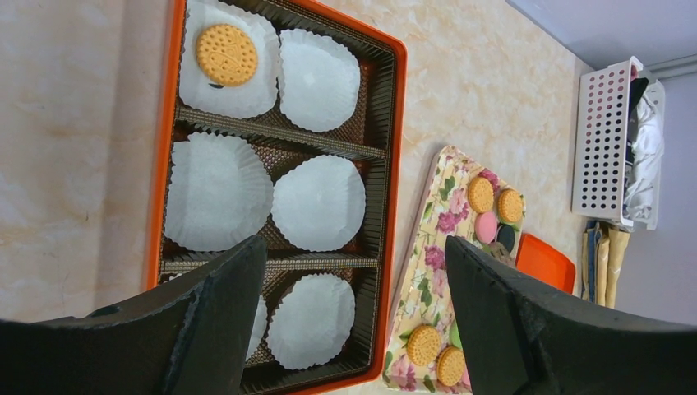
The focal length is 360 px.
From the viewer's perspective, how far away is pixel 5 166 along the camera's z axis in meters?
0.223

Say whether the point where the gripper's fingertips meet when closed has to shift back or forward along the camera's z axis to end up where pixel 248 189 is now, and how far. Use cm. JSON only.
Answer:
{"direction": "forward", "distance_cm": 15.3}

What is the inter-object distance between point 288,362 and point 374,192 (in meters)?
0.174

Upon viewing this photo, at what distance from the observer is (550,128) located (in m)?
0.621

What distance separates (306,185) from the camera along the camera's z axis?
0.335 meters

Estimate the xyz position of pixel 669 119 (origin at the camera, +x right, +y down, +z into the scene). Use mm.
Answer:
(645, -159, 719)

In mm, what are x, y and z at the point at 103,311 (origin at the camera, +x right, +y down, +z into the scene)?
(-54, 24, 76)

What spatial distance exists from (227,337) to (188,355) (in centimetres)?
2.4

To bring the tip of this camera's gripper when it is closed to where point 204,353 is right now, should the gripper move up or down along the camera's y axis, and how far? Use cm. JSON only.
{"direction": "down", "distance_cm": 2.1}

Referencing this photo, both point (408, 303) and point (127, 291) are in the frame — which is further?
point (408, 303)

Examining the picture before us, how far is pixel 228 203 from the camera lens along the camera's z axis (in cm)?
29.6

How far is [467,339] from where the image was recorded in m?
0.120

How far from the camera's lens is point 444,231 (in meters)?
0.457

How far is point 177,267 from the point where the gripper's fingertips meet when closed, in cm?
15.5

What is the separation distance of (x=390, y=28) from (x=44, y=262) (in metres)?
0.381

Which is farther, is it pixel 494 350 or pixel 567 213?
pixel 567 213

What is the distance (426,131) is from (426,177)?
57 millimetres

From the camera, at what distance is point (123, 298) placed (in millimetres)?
261

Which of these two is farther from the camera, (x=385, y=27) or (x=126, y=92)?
(x=385, y=27)

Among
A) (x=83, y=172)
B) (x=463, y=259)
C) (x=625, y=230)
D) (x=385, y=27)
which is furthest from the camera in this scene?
(x=625, y=230)

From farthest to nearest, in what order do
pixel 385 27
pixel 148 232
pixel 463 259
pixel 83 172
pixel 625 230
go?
pixel 625 230 → pixel 385 27 → pixel 148 232 → pixel 83 172 → pixel 463 259

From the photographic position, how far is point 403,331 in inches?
16.59

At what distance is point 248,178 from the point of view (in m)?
0.299

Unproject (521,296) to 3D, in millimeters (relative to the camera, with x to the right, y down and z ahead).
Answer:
(40, 24, 84)

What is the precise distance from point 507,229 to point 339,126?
1.032 feet

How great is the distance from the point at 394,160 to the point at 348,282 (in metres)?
0.129

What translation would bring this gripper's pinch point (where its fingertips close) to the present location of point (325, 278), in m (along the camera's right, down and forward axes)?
(-0.027, 0.058, 0.189)
